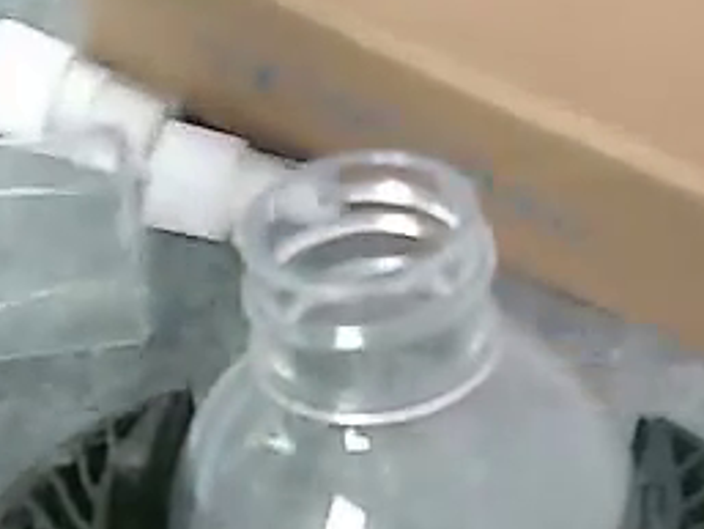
Query: what is distance between the point at 497,157 and the box seen at 538,195
In m, please. Round it.
Result: 0.01 m
Query: Next, the distance between the point at 256,472 and the point at 445,511.
Options: 0.03 m | 0.02 m
Result: 0.02 m
Query: Which is closer to where the photo was taken from, the point at 642,53 or the point at 497,157?
Options: the point at 642,53 | the point at 497,157
Result: the point at 497,157
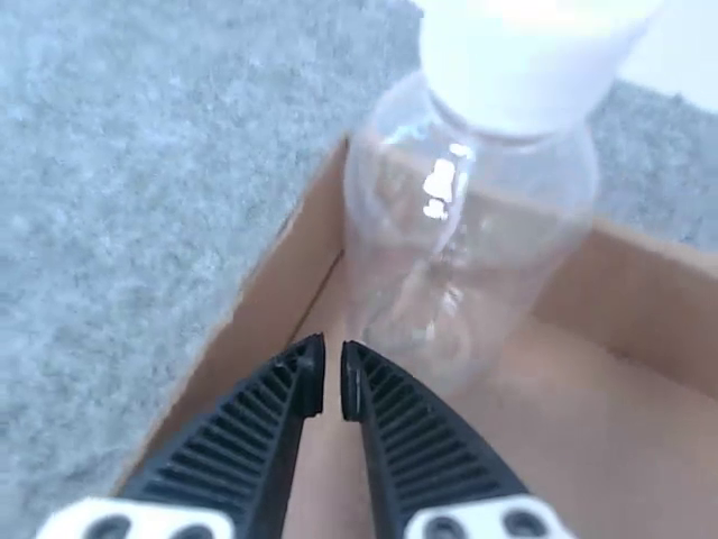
Query: what is distance between the point at 699,268 and the point at 210,217
Options: 0.15 m | 0.33 m
Result: 0.15 m
Query: Next, the distance between the point at 89,43 and the point at 220,238.
Options: 0.13 m | 0.08 m
Result: 0.13 m
Query: Which is closer to where the photo was taken from, the point at 220,238 or the point at 699,268?
Options: the point at 699,268 | the point at 220,238
Result: the point at 699,268
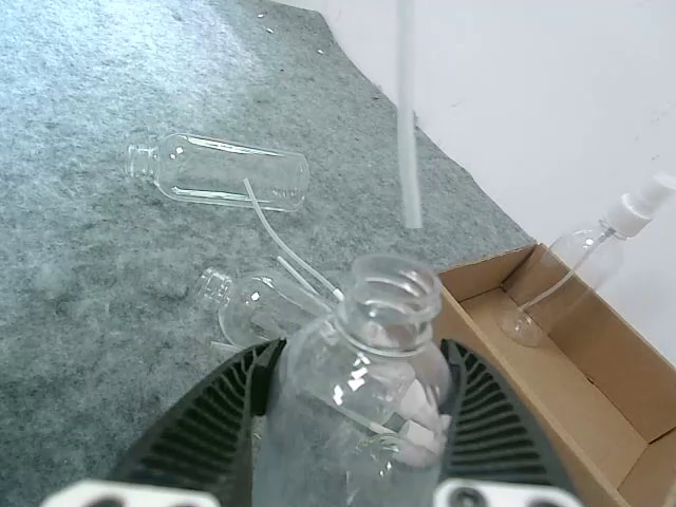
Query: what is distance between the point at 190,451 and the point at 486,464
Options: 0.05 m | 0.03 m | 0.02 m
Result: 0.05 m
Query: Next, the distance between the point at 586,287 and the dip tube seen at 408,128.
Options: 0.30 m | 0.48 m
Result: 0.30 m
Query: Which is closer to where the photo was taken from, the point at 240,432 or the dip tube seen at 408,128?
Options: the point at 240,432 | the dip tube seen at 408,128
Result: the point at 240,432
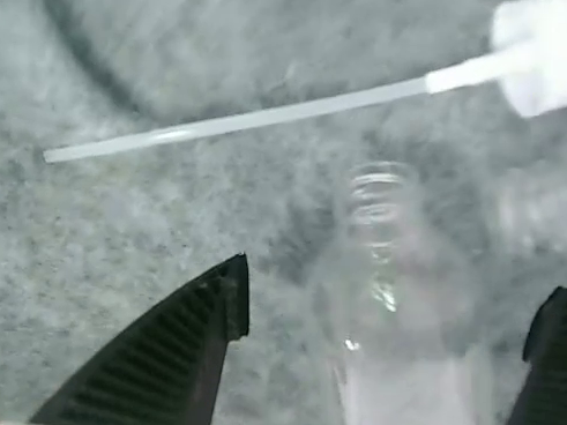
Query: what is distance between the uncapped bottle seen at 380,201 and the point at 38,363
Options: 0.11 m | 0.06 m
Result: 0.11 m
Query: Next, the distance between the point at 497,377 and the point at 368,241.
Options: 0.04 m | 0.06 m
Result: 0.06 m
